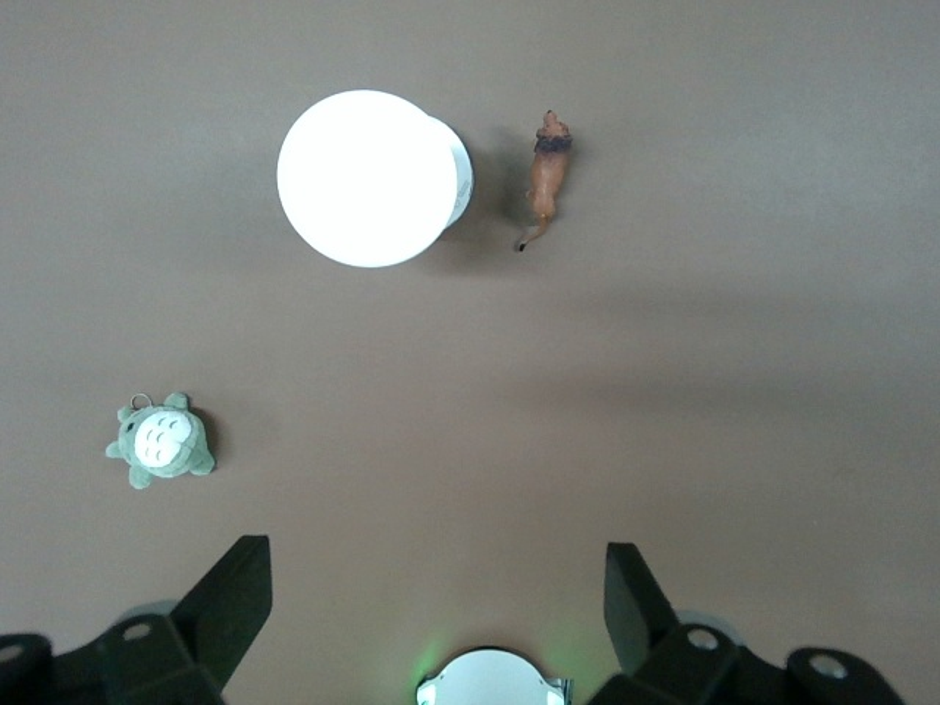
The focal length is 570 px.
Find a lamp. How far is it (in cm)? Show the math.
Location: (373, 172)
Edges: (305, 111), (434, 240)
Apparent size = sqrt((434 - 305)**2 + (240 - 111)**2) = 182 px
True size ~ 11.4 cm
Distance = focal length * true size / apparent size = 570 * 11.4 / 182 = 35.7 cm
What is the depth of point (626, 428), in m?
0.641
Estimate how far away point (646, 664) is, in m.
0.100
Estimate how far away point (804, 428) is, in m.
0.635
